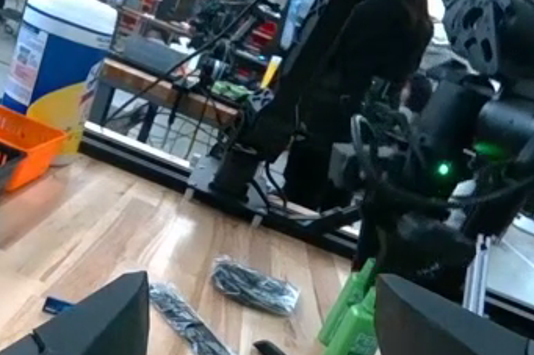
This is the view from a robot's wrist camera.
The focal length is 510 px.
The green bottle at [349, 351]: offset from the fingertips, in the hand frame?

0.100 m right, 0.192 m down and 0.260 m forward, gripper frame.

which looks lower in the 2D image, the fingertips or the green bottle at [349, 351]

The green bottle at [349, 351] is lower in the 2D image.

